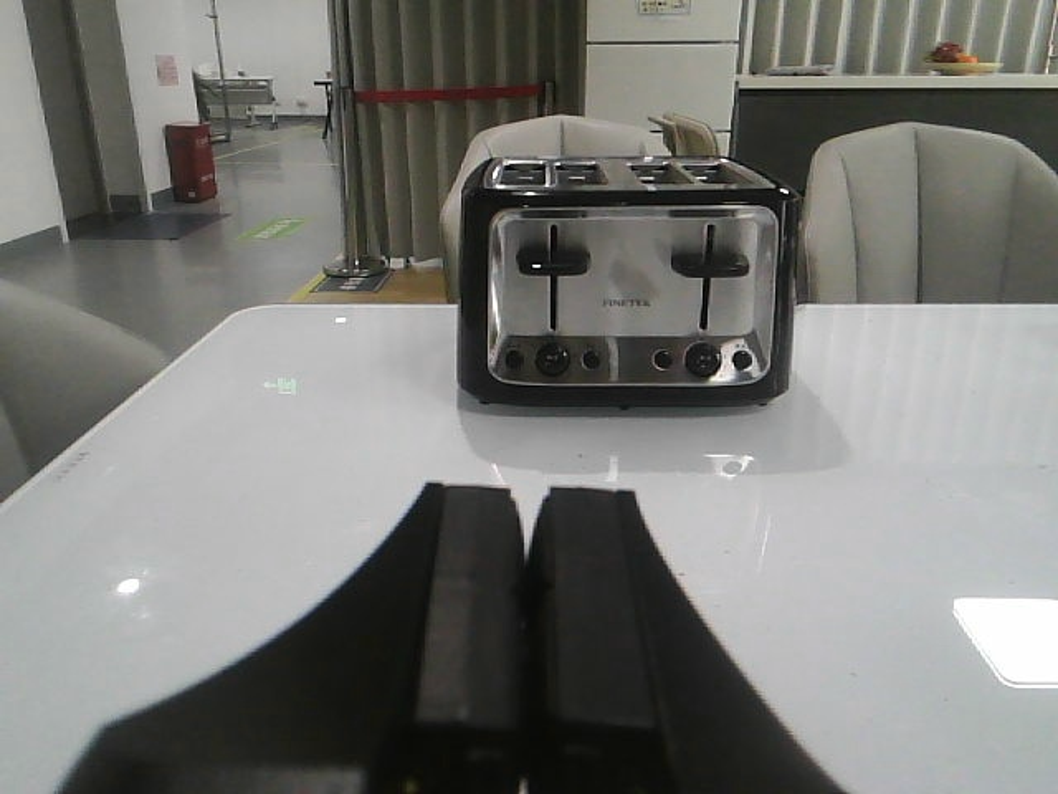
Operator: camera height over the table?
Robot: about 0.261 m
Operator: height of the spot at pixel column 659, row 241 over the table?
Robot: about 0.137 m
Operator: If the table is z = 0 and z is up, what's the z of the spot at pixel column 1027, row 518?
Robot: about 0.000 m
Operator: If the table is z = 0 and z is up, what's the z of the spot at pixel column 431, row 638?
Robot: about 0.207 m
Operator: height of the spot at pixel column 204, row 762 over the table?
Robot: about 0.215 m
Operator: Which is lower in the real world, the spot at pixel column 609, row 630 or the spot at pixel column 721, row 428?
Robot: the spot at pixel column 721, row 428
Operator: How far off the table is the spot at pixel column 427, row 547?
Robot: about 0.207 m
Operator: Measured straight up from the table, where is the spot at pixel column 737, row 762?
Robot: about 0.209 m
